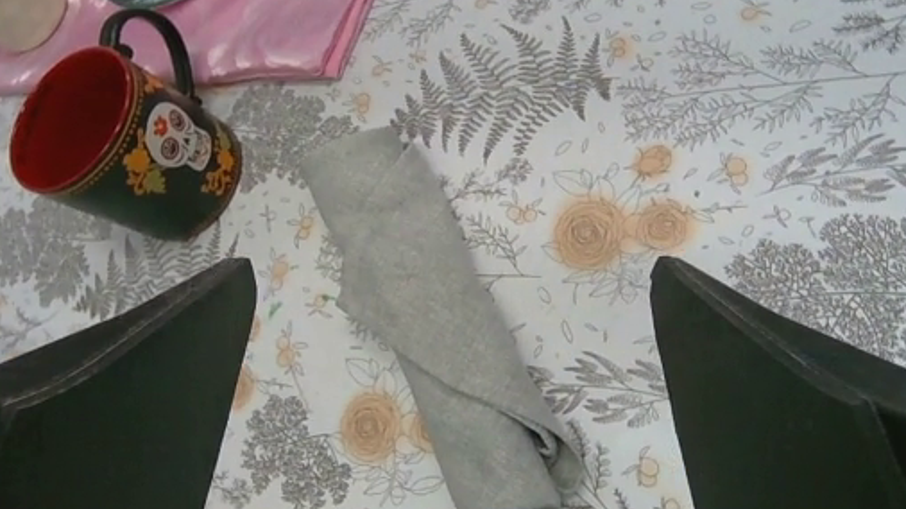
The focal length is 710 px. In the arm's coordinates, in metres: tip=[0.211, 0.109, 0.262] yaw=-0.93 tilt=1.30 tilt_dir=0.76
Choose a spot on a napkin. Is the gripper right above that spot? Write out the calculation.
Napkin: pixel (410, 285)
Where the gripper would land: (645, 399)
Gap right in the picture ≈ -0.120 m
Gap up in the picture ≈ 0.063 m
Picture right, in the arm's axes = (cos(yaw), sin(yaw)) = (cos(-0.93), sin(-0.93)) = (0.598, -0.802)
Picture up, in the arm's axes = (-sin(yaw), cos(yaw)) = (0.802, 0.598)
Move = gap right × picture right + gap up × picture up = -0.120 × (0.598, -0.802) + 0.063 × (0.802, 0.598) = (-0.021, 0.134) m
Goal = tip + move = (0.211, 0.109) + (-0.021, 0.134) = (0.190, 0.243) m
Distance to move = √((-0.021)² + 0.134²) = 0.136 m
Lined up (within 0.02 m)? 0.136 ≥ 0.02, so no
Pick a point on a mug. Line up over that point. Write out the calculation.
Mug: pixel (111, 142)
Where the gripper would land: (645, 399)
Gap right in the picture ≈ -0.284 m
Gap up in the picture ≈ 0.148 m
Picture right, in the arm's axes = (cos(yaw), sin(yaw)) = (cos(-0.93), sin(-0.93)) = (0.598, -0.802)
Picture up, in the arm's axes = (-sin(yaw), cos(yaw)) = (0.802, 0.598)
Move = gap right × picture right + gap up × picture up = -0.284 × (0.598, -0.802) + 0.148 × (0.802, 0.598) = (-0.051, 0.316) m
Goal = tip + move = (0.211, 0.109) + (-0.051, 0.316) = (0.160, 0.425) m
Distance to move = √((-0.051)² + 0.316²) = 0.320 m
Lined up before moving (within 0.02 m)? 0.320 ≥ 0.02, so no
